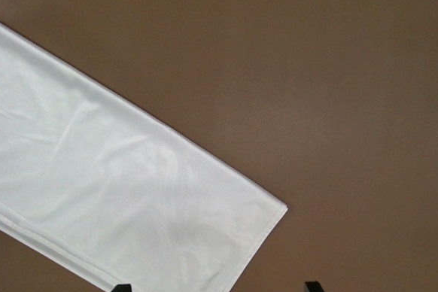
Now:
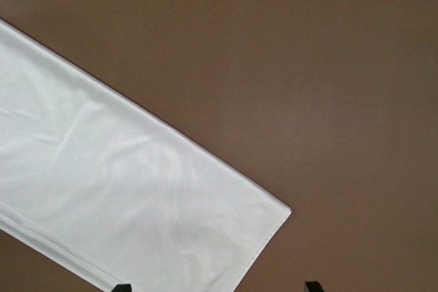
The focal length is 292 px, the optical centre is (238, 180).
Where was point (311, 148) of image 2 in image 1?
[306, 145]
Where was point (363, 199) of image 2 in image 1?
[359, 195]
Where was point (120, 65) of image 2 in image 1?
[115, 64]
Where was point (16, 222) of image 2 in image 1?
[14, 222]
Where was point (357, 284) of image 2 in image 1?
[354, 279]
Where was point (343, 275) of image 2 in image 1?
[340, 271]
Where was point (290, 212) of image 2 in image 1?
[286, 209]
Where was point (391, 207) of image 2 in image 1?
[387, 203]
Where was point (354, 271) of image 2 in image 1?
[351, 267]
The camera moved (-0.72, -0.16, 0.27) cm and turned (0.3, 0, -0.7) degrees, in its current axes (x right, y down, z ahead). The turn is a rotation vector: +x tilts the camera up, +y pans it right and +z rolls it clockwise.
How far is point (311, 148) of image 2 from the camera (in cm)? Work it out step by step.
Same point in image 1: (306, 145)
Lens distortion: small
Without the rotation = (306, 145) rotated by (-0.3, 0, 0.7) degrees = (306, 147)
Disparity in x = 306 - 311 = -5 px, too small to triangulate
Estimated depth ≈ 57.1 cm
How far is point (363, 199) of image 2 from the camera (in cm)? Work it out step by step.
Same point in image 1: (359, 195)
Lens distortion: small
Without the rotation = (359, 195) rotated by (-0.3, 0, 0.7) degrees = (359, 198)
Disparity in x = 359 - 363 = -4 px, too small to triangulate
Estimated depth ≈ 58.0 cm
